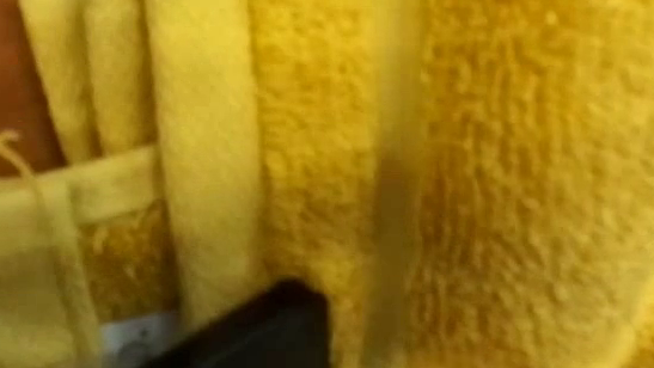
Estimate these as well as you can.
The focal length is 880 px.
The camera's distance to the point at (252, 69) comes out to 125 mm.
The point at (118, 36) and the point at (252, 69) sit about 20 mm from each other.
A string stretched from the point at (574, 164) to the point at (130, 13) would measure 67 mm.
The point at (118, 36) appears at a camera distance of 124 mm.
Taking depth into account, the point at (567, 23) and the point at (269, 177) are 48 mm apart.
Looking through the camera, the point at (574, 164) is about 125 mm away.
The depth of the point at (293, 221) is 132 mm.
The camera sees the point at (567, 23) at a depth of 119 mm.
